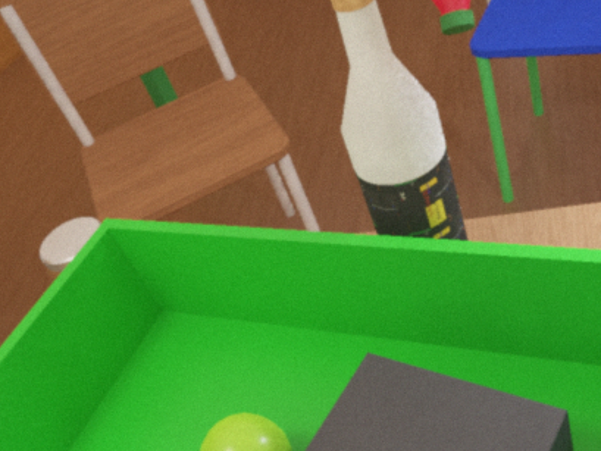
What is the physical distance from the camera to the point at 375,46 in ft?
1.797

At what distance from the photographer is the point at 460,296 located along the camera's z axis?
1.951ft

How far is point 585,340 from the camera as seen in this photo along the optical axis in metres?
0.571

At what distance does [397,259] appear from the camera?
595 millimetres

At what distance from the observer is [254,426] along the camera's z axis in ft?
1.867

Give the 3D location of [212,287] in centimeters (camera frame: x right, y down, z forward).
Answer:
(-8.3, 5.8, 73.3)

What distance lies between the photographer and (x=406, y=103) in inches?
22.33

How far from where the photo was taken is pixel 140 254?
74.4cm

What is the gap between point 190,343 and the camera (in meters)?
0.755

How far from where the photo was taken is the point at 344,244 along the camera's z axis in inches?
23.96
